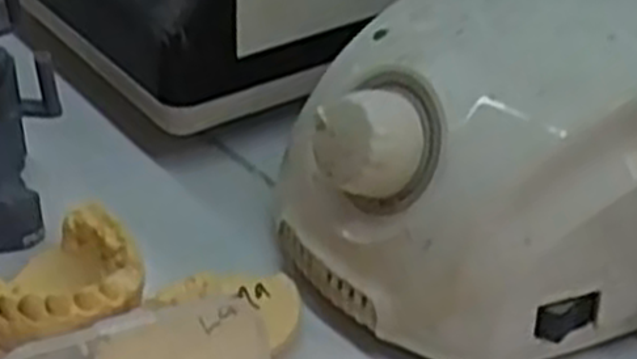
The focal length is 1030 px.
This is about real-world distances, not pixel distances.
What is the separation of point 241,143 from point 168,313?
0.356 ft

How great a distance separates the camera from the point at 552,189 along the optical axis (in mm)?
262

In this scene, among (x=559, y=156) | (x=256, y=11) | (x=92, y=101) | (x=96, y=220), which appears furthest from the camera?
(x=92, y=101)

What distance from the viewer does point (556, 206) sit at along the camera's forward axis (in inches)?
10.35

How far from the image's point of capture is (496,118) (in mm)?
268

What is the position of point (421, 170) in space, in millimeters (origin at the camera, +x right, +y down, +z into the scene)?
(26, -2, 272)

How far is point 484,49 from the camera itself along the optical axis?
0.285 meters

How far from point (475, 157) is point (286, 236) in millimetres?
71

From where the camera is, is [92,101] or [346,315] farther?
[92,101]

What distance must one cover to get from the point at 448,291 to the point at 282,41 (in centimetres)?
12.3

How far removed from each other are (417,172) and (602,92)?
0.165 feet

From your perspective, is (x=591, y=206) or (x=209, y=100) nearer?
(x=591, y=206)

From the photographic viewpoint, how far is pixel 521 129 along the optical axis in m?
0.265

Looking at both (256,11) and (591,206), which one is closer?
(591,206)

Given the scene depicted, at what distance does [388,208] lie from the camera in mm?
282

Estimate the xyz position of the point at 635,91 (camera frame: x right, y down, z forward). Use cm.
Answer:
(8.0, -2.2, 27.0)

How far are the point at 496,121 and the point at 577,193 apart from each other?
1.05 inches

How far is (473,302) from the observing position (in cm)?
26.8

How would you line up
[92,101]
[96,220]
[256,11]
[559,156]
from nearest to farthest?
[559,156], [96,220], [256,11], [92,101]

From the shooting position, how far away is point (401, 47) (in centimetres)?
29.1

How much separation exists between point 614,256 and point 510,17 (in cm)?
7.1

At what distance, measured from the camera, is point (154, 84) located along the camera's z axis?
0.338 m

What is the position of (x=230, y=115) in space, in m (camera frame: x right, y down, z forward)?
(-0.031, -0.022, 0.359)
